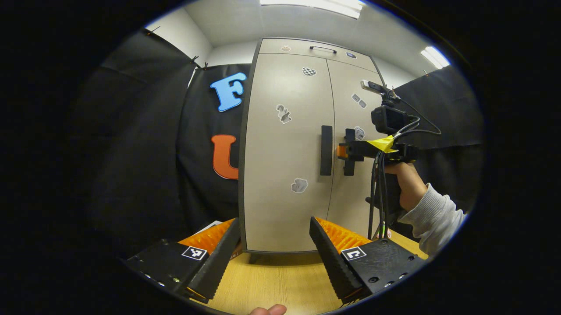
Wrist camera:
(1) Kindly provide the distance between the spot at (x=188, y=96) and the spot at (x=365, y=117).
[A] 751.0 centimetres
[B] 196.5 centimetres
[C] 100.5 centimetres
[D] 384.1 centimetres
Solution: [C]
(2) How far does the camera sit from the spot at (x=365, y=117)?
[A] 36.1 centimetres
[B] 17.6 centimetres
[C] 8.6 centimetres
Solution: [A]
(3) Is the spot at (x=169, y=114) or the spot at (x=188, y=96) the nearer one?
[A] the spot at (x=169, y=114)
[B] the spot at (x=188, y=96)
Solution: [A]
